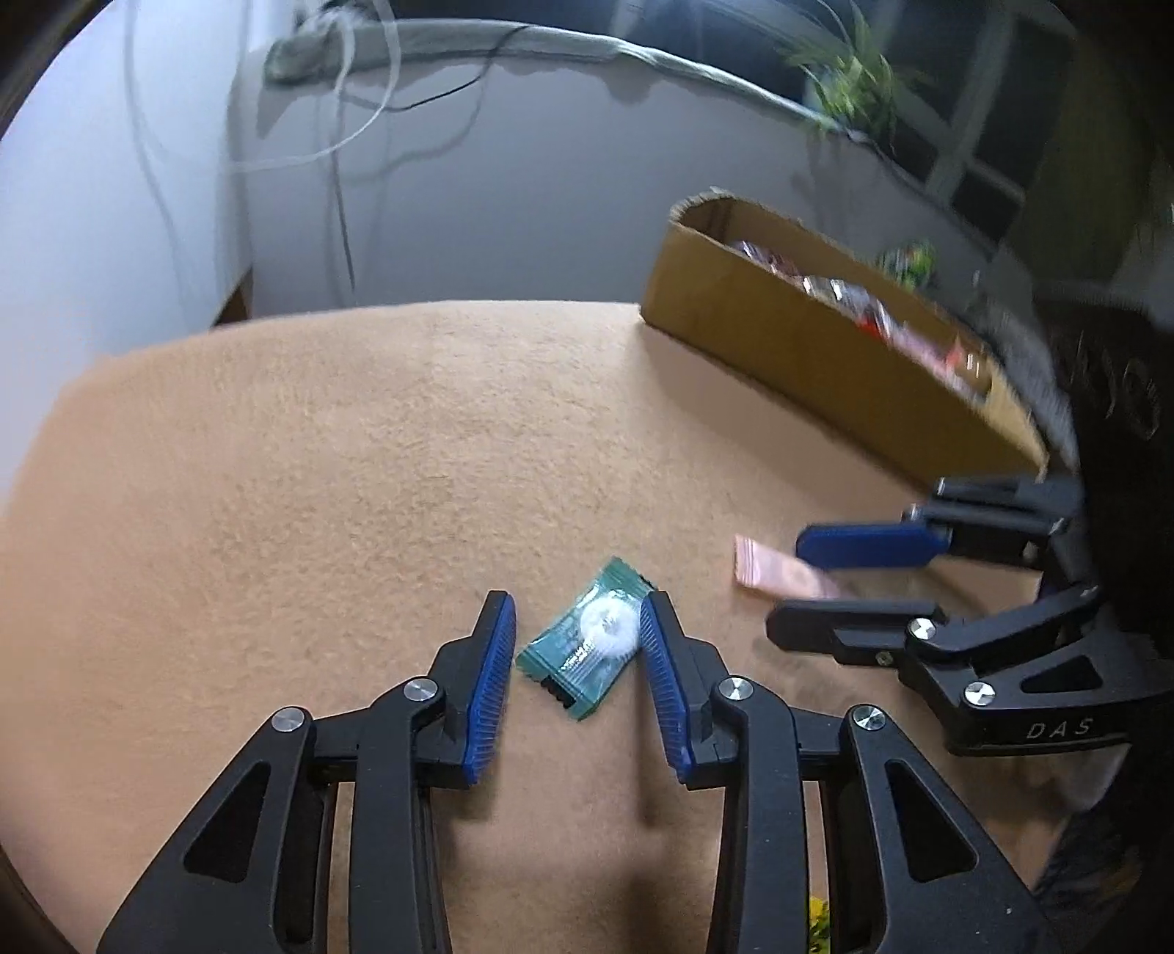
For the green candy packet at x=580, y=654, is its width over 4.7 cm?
No

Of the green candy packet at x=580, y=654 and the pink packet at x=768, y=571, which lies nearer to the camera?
The green candy packet is closest.

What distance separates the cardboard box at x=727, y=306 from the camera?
It's roughly 20.1 cm from the lens.

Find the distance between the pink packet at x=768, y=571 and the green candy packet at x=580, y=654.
Somewhere around 7.6 cm.

